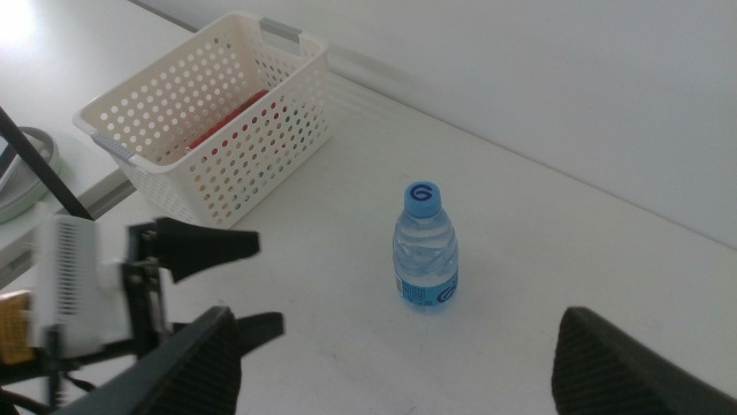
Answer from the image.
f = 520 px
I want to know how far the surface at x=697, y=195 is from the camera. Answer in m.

Estimated at 0.567 m.

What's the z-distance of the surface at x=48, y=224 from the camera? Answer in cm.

Around 27.7 cm.

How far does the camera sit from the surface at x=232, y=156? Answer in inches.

Approximately 23.2 in.

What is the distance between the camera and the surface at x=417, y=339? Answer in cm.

It's 53.6 cm away.

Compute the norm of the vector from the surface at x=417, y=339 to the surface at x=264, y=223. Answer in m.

Estimated: 0.247 m.

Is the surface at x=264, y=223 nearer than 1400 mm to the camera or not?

Yes.

